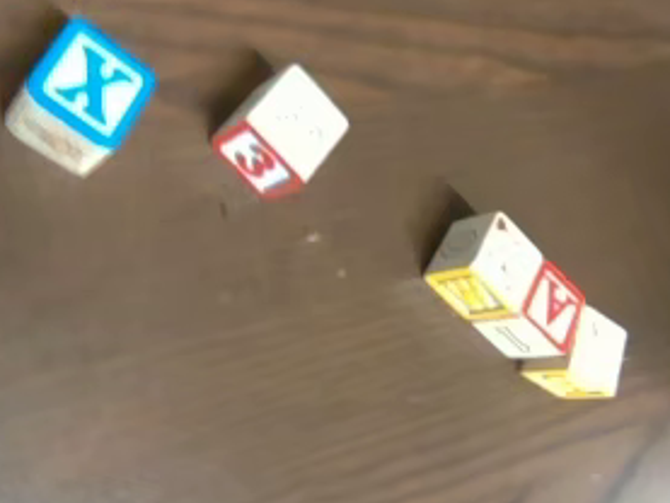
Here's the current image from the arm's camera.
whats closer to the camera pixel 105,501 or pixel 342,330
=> pixel 105,501
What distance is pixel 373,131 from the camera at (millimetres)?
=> 327
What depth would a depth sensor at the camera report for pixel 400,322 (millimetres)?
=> 318
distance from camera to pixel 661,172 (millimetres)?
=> 435
